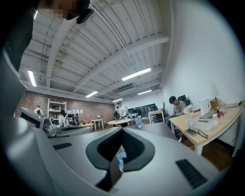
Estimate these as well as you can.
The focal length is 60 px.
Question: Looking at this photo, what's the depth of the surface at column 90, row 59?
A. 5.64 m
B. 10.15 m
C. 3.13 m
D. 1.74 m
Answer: D

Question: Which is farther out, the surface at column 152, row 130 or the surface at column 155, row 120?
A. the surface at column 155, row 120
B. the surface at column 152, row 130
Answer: A

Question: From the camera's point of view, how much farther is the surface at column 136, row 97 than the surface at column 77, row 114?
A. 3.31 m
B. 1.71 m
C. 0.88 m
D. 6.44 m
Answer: B

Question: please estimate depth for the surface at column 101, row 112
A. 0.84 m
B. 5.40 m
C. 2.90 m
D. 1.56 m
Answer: B

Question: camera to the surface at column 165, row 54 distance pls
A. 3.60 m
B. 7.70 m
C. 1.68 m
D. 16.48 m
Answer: C

